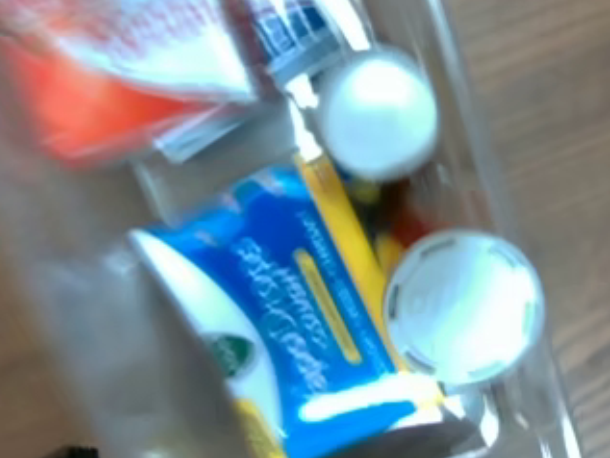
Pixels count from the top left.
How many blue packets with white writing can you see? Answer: One
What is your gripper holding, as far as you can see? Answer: Nothing that can be seen
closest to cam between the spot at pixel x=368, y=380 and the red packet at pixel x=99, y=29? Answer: The red packet at pixel x=99, y=29, it seems.
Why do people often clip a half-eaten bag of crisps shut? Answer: It keeps out moist air, so the crisps stay crunchy for longer.
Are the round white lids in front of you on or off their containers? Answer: On
